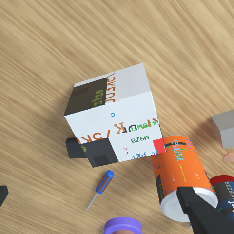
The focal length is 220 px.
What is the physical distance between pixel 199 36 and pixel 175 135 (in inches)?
6.01

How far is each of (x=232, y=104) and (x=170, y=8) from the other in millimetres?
169

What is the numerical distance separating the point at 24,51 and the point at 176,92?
0.704 feet

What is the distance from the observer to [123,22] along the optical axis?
0.855ft

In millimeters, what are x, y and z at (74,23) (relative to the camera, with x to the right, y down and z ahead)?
(-51, -113, 261)

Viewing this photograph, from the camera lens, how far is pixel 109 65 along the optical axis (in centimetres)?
29.1

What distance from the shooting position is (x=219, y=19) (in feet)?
0.852

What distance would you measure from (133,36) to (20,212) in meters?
0.457

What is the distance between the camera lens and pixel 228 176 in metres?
0.413

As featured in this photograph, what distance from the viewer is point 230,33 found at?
0.269 m

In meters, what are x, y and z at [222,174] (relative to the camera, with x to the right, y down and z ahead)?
(0.198, 0.108, 0.414)

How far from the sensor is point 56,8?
25.2 cm

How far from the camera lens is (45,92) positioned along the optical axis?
1.031 feet

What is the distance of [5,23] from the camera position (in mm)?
260

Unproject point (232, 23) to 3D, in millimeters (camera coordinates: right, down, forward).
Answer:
(137, -111, 263)

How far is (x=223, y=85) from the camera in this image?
1.012 ft

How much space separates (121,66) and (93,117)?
0.092 metres

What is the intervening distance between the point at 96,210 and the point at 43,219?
0.431 feet
